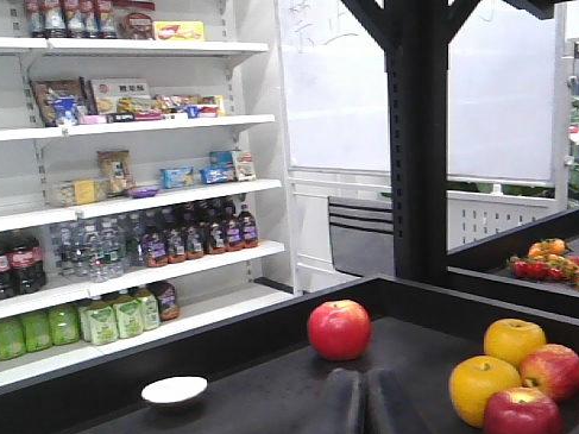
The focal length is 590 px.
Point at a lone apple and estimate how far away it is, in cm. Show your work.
Location: (338, 328)
Edges: (308, 329), (370, 329)
Apparent size = 370 - 308 = 62 px
True size ~ 9.2 cm
Distance from the camera = focal length * true size / apparent size = 590 * 9.2 / 62 = 87.5 cm
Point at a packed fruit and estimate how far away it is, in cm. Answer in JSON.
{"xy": [543, 373], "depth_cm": 71.7}
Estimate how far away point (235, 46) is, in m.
2.563
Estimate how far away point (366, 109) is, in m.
2.011
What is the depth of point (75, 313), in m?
2.431
